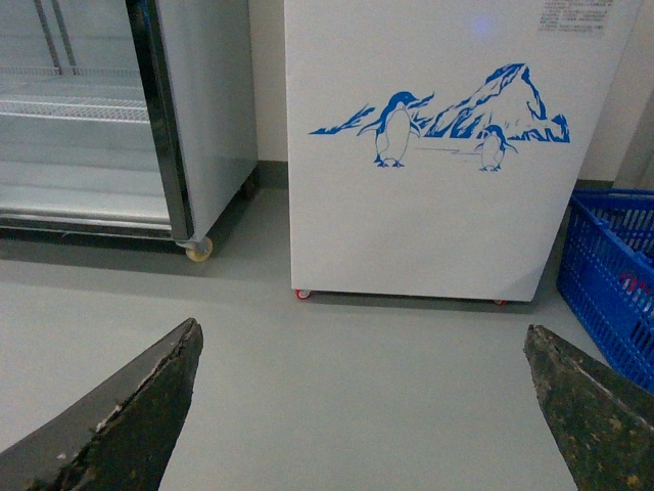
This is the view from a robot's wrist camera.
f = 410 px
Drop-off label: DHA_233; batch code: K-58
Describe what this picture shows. A white chest-like appliance decorated with blue penguins and a mountain stands on a grey floor, with a glass-fronted refrigerated display case on the left, a blue basket on the right and two dark gripper fingers in the foreground.
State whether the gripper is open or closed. The gripper is open, with its two fingers wide apart.
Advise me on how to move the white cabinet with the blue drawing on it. Keep it upright and roll it slowly on its small wheels, pushing low and steadily so it doesn't tip.
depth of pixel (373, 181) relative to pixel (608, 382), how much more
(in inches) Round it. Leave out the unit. 25
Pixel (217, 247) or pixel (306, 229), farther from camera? pixel (217, 247)
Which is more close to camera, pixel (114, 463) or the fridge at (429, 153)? pixel (114, 463)
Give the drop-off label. DHA_233
